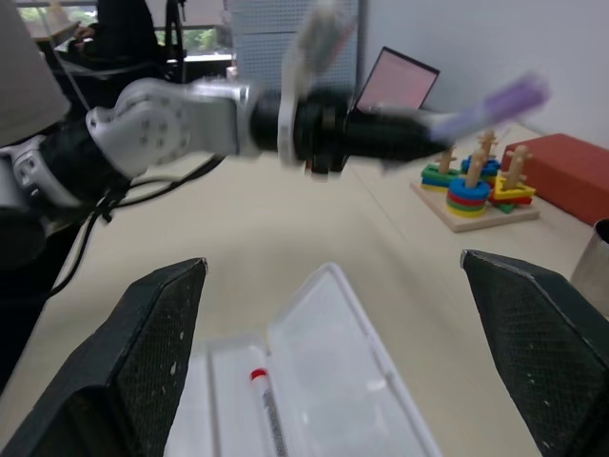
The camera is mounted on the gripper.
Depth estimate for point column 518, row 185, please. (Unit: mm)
514 millimeters

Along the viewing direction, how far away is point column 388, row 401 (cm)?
22.1 centimeters

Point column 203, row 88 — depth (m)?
0.288 meters

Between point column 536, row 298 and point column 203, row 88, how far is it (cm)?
27.7 centimeters

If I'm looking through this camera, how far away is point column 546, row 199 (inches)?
22.0 inches

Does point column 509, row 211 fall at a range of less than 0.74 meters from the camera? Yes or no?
yes

